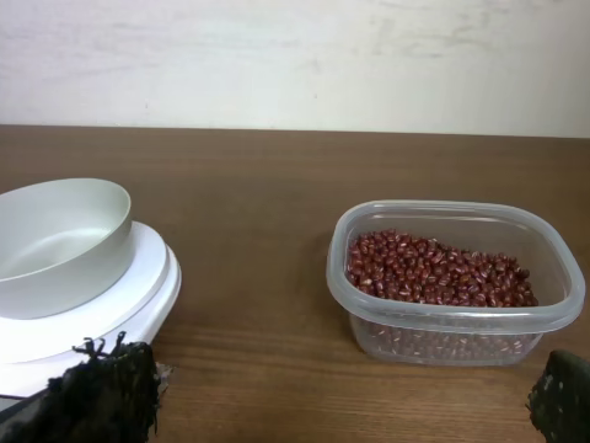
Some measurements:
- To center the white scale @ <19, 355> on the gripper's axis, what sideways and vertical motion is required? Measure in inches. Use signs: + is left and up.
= [8.3, -4.3]
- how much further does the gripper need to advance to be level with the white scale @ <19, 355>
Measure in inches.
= 4.6
